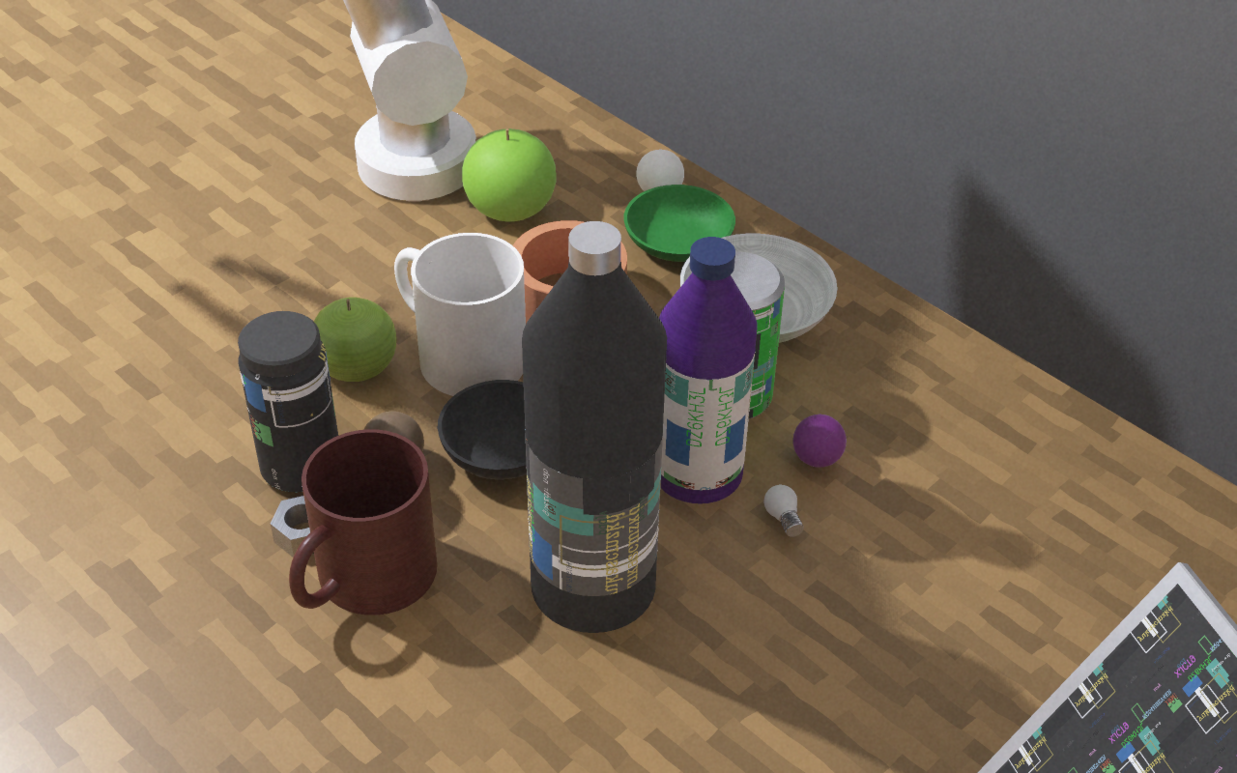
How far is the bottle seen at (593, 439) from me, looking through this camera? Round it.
3 ft.

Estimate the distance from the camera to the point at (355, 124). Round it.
5 ft.

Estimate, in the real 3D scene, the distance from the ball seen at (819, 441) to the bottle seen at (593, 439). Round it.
1 ft.

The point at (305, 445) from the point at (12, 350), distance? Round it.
1 ft.

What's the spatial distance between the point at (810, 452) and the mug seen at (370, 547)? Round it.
1 ft.

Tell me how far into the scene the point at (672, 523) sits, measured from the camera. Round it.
4 ft.

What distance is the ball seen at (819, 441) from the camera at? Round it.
4 ft.

